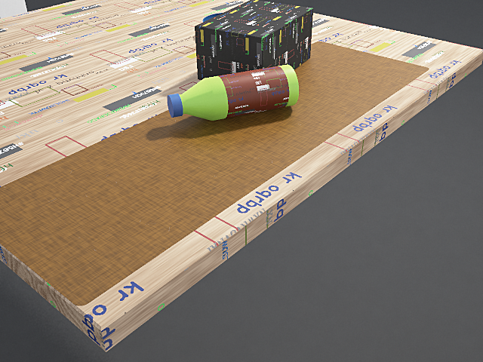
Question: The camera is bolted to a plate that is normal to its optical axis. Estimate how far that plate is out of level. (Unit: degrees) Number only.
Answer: 57

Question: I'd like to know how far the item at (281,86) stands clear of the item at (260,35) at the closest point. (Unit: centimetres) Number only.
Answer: 1.6

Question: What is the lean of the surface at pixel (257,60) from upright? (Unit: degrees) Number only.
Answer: 0

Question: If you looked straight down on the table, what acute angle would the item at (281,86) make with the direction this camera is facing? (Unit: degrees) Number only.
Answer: 68

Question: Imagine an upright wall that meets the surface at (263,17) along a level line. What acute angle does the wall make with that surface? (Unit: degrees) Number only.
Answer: 90

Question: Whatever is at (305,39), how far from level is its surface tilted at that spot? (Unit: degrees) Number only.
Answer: 90

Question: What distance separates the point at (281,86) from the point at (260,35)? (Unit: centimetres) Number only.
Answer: 9.3

